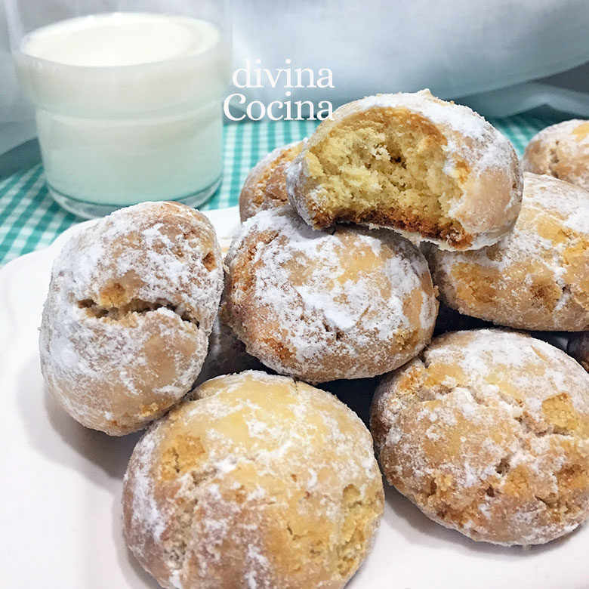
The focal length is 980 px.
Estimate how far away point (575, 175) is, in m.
0.262
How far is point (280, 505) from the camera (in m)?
0.187
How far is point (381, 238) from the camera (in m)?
0.218
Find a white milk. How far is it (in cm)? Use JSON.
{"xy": [128, 105], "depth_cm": 33.4}
